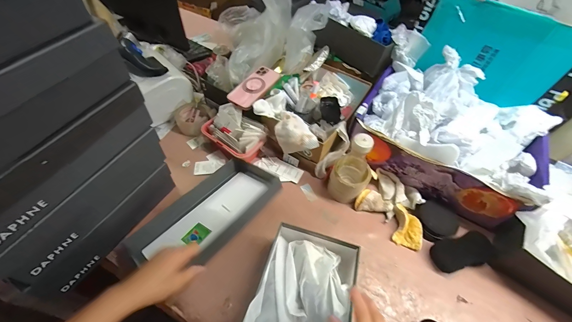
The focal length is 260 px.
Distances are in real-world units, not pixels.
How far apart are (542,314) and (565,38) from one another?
0.557 m

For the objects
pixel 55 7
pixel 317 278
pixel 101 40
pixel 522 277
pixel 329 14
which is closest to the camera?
pixel 55 7

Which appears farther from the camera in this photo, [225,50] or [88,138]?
[225,50]

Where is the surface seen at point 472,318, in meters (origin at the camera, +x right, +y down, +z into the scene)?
(0.363, 0.306, 0.501)

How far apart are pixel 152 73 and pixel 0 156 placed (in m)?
0.440

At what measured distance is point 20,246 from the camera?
0.357m

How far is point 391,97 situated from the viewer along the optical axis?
25.45 inches

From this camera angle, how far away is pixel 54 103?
0.331 metres

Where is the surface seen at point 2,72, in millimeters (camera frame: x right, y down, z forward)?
(-304, -95, 276)

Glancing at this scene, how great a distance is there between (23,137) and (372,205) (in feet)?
2.016

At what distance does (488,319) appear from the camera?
50.5 cm

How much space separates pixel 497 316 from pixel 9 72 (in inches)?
33.73

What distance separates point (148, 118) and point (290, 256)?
376mm

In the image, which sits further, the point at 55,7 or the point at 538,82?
the point at 538,82

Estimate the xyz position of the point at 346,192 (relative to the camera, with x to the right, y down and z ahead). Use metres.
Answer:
(0.135, 0.070, 0.578)

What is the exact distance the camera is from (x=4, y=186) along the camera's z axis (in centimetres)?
31.4

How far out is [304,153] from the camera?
652mm

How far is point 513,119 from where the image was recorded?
1.987ft

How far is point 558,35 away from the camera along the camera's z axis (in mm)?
526

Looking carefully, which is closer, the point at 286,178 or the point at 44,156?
the point at 44,156

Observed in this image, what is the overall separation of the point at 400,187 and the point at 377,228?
0.114 metres

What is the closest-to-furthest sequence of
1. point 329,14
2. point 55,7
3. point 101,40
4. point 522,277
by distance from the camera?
point 55,7
point 101,40
point 522,277
point 329,14

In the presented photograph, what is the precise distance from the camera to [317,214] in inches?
24.47
